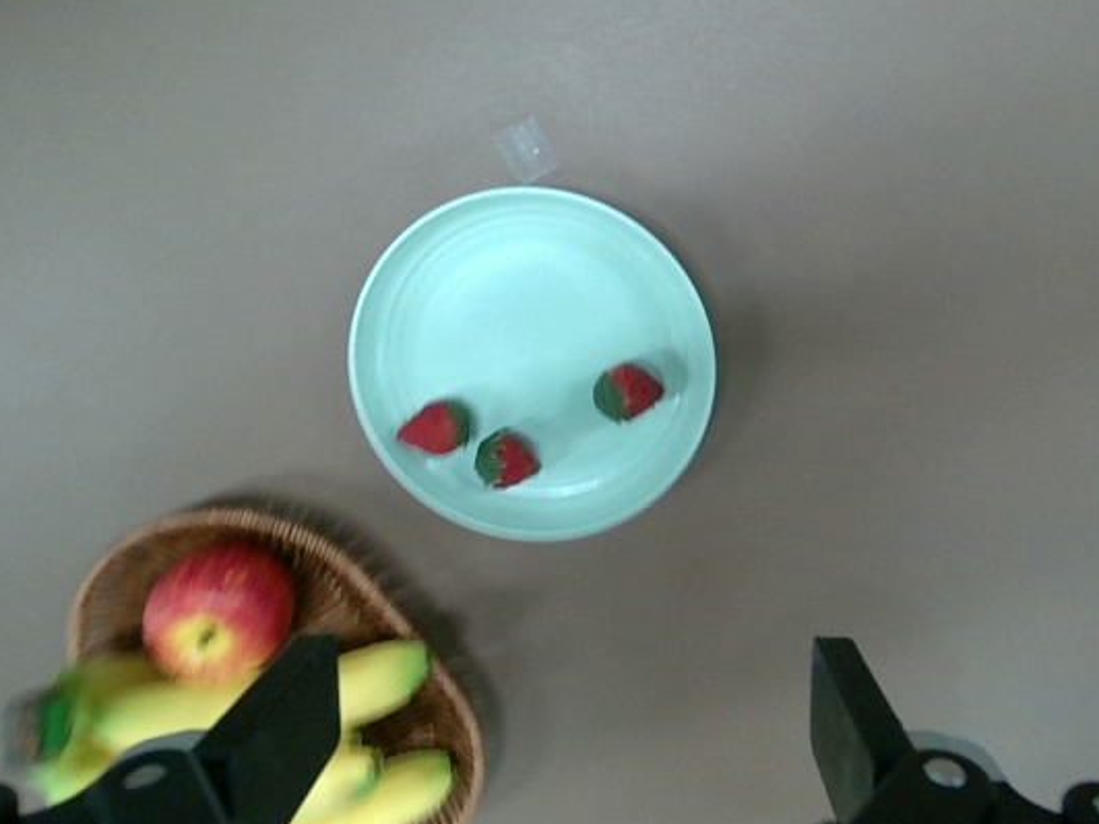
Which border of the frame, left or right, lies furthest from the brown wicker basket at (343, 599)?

Right.

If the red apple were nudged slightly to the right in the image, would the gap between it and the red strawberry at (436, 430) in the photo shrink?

Yes.

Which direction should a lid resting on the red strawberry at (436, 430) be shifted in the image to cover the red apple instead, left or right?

Left.

